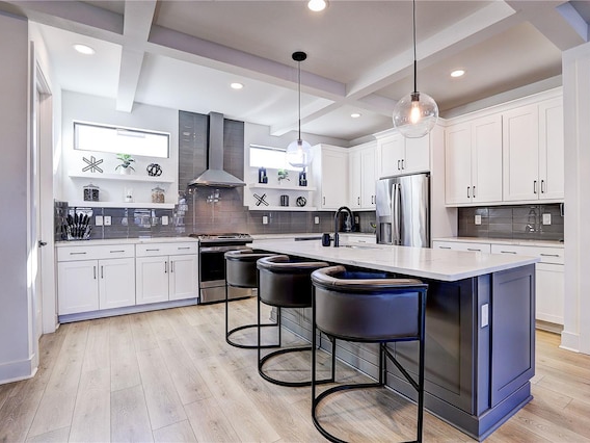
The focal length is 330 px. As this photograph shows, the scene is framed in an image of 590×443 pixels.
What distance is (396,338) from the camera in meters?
1.54

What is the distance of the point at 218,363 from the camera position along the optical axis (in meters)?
2.62

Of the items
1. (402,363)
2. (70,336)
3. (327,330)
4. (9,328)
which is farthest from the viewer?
(70,336)

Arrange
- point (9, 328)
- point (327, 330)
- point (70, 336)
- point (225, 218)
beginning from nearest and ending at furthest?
point (327, 330), point (9, 328), point (70, 336), point (225, 218)

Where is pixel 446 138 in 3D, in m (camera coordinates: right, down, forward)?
(2.10, -1.15, 4.44)

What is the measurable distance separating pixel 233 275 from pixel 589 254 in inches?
120

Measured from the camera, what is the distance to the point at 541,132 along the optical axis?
3.42 metres

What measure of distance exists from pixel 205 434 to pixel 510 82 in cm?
457

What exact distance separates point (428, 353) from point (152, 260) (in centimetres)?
345

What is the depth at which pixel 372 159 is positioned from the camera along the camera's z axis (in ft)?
18.5

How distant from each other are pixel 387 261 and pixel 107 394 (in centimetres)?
201

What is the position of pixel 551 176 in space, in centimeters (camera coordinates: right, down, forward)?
(274, -48, 337)

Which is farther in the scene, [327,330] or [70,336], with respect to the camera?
[70,336]

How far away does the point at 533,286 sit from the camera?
2.05 metres

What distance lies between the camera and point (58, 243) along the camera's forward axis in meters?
3.64

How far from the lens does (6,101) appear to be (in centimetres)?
241

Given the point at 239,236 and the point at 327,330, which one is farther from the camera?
the point at 239,236

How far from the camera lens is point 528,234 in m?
3.84

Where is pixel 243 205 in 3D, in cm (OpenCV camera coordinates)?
(-84, -27, 544)

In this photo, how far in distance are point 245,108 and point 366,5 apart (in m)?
2.66

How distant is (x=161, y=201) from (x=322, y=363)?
10.9 ft

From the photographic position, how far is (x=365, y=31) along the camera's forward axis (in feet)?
9.12

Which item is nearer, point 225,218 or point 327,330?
point 327,330
